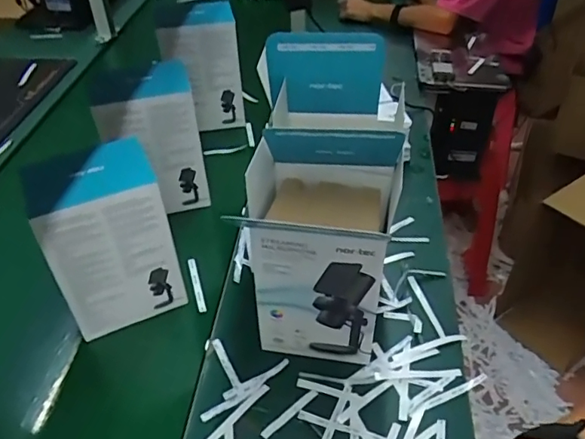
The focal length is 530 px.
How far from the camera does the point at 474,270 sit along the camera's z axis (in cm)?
165.7

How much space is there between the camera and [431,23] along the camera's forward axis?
1.334 meters

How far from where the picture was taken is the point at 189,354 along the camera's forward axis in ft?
2.588

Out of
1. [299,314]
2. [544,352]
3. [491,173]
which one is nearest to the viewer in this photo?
[299,314]

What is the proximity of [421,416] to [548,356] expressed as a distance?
1.167 metres

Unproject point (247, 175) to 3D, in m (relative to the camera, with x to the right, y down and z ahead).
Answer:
(-0.046, -0.045, 0.541)

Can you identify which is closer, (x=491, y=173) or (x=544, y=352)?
(x=491, y=173)

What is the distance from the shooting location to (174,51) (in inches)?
39.76

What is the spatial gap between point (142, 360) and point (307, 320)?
27.3 centimetres

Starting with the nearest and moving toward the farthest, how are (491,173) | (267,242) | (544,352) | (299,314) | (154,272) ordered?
(267,242)
(299,314)
(154,272)
(491,173)
(544,352)

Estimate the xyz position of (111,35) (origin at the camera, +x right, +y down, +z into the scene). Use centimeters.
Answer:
(-50.0, -51.0, 148.3)

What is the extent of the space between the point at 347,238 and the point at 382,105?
496 mm

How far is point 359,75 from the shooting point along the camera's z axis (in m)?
0.662

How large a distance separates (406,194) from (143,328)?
48.5 centimetres

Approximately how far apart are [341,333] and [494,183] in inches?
39.53

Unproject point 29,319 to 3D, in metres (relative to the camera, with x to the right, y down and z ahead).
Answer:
(-0.363, 0.138, 0.745)

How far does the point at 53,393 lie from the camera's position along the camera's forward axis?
73.2 centimetres

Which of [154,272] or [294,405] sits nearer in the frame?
[294,405]

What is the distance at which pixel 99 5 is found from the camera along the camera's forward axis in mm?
1422

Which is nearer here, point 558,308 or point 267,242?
point 267,242

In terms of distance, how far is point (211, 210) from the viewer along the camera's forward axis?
3.162 feet

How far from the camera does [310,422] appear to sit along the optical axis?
64.2 centimetres

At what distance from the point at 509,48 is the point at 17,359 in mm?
1374
